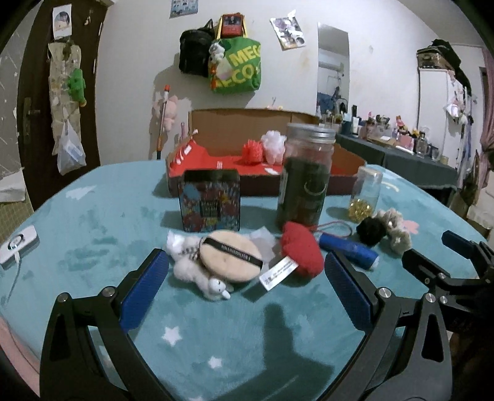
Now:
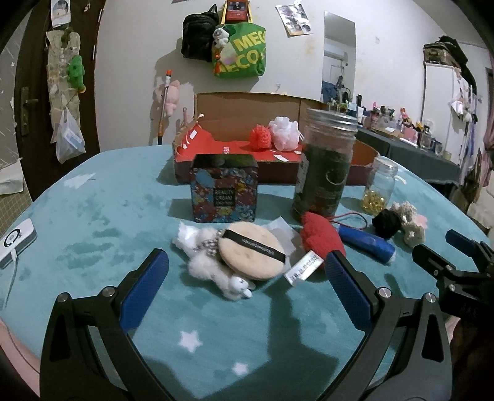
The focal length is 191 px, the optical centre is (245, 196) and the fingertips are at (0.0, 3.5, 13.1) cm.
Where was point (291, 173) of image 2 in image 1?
[278, 185]
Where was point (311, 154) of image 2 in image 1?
[291, 166]
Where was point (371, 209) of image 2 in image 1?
[357, 217]
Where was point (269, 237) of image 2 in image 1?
[248, 245]
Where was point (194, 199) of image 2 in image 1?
[182, 210]
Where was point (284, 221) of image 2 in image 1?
[267, 231]
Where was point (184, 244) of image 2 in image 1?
[171, 250]
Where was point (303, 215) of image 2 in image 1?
[284, 224]
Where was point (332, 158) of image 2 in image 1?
[310, 169]
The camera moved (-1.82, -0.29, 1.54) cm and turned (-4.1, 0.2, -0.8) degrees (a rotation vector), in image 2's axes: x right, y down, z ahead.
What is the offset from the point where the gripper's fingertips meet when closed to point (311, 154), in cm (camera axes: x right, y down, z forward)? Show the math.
Match in image 1: (291, 166)
Lens distortion: too large to triangulate
Depth by eye ≈ 17.8 cm
Right of the camera ≈ 6.6 cm
Down from the camera ≈ -4.2 cm
From the fingertips = (right, down, depth) - fingertips = (6.6, -4.2, 17.8) - (0.0, 3.5, 13.1) = (6.6, -7.7, 4.7) cm
Is that point where the fingertips would close? no
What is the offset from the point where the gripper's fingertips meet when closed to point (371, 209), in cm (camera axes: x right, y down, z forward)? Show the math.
Match in image 1: (357, 217)
Lens distortion: too large to triangulate
Depth by eye ≈ 23.2 cm
Right of the camera ≈ 18.2 cm
Down from the camera ≈ 1.8 cm
From the fingertips = (right, down, depth) - fingertips = (18.2, 1.8, 23.2) - (0.0, 3.5, 13.1) = (18.2, -1.7, 10.1) cm
Is that point where the fingertips would close? no
